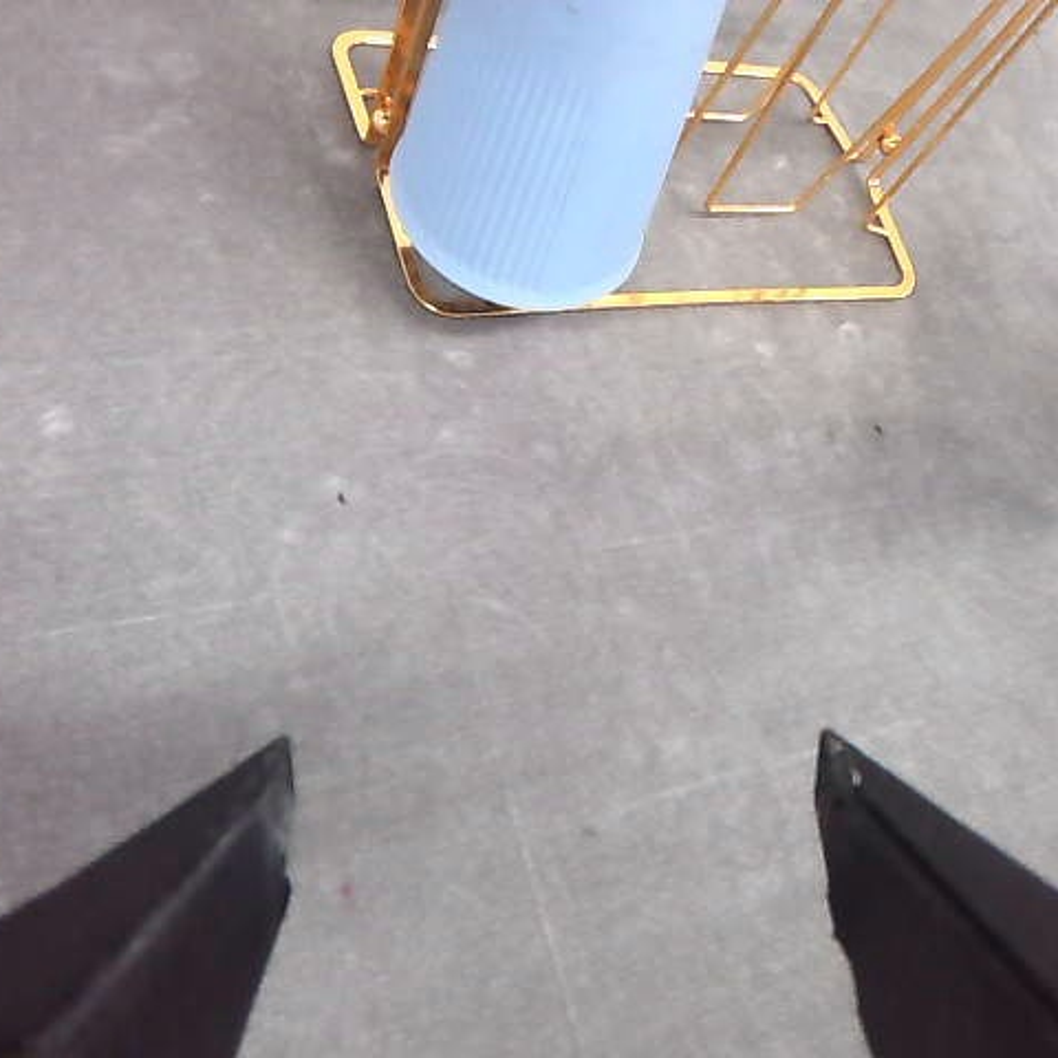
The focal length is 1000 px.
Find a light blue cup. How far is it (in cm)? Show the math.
Position in the image: (534, 155)
Edge pixels: (419, 87), (665, 170)
Span in the image = √((665 − 419)² + (170 − 87)²) = 260 px
Real span ≈ 7.3 cm
Distance = focal length × real span ÷ span in the image = 1000 × 7.3 ÷ 260 = 28.1 cm
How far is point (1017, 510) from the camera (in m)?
0.405
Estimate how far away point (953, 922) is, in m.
0.088
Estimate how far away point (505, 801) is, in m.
0.280
